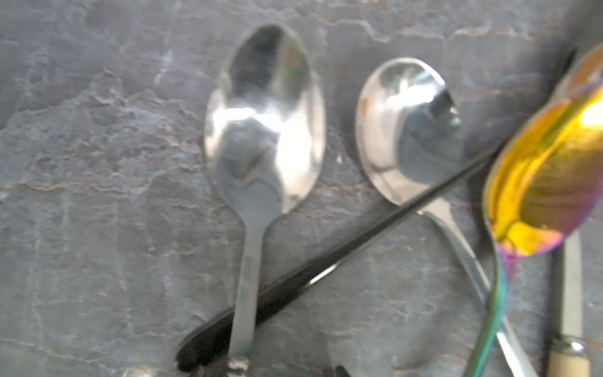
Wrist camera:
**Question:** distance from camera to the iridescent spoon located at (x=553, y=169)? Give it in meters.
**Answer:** The camera is 0.101 m from the iridescent spoon located at (x=553, y=169).

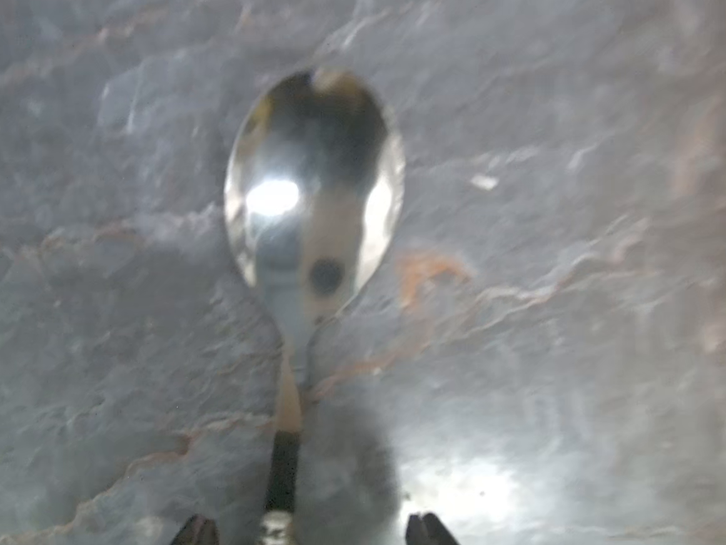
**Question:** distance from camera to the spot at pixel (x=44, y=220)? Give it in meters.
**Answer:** The camera is 0.086 m from the spot at pixel (x=44, y=220).

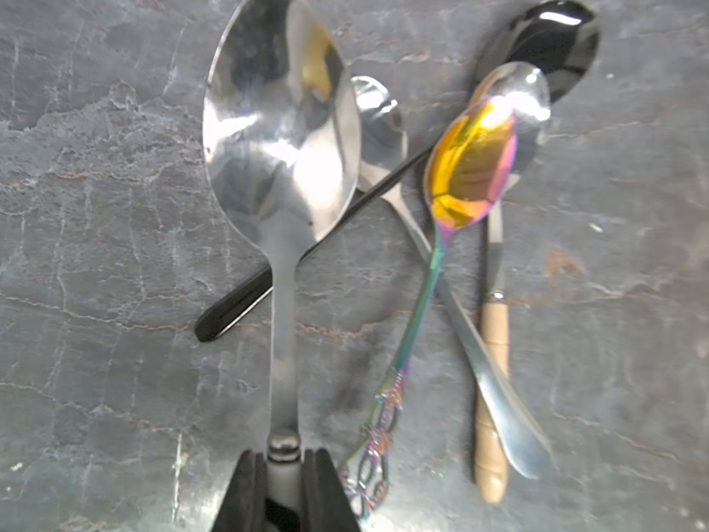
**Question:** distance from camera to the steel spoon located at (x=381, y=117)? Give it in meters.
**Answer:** The camera is 0.166 m from the steel spoon located at (x=381, y=117).

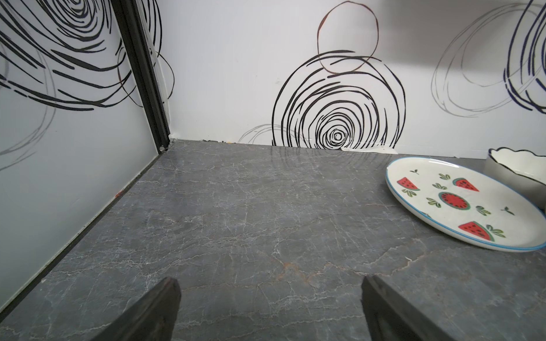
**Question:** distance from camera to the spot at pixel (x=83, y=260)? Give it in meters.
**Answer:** The camera is 0.220 m from the spot at pixel (x=83, y=260).

